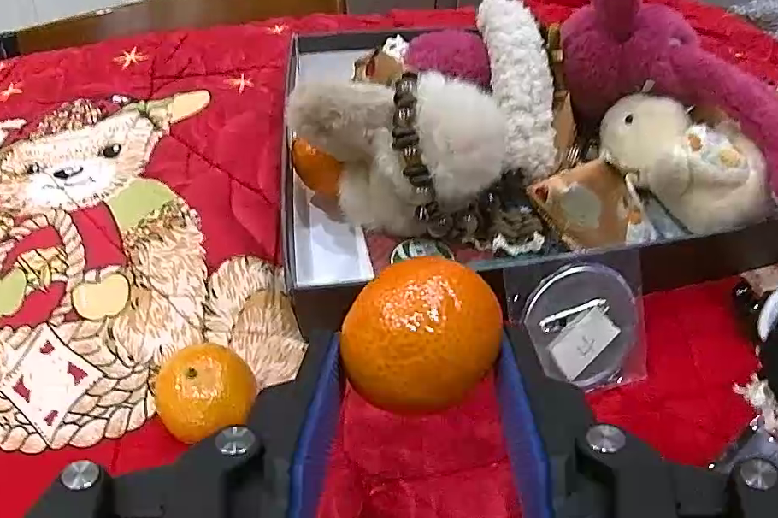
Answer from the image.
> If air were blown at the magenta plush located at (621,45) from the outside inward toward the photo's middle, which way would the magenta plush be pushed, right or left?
Left
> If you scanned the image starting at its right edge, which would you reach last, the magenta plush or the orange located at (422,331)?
The orange
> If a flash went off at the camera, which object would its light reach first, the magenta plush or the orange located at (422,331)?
The orange
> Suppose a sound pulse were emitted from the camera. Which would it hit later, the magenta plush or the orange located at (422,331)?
The magenta plush
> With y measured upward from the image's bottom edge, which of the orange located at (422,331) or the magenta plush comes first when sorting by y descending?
The magenta plush
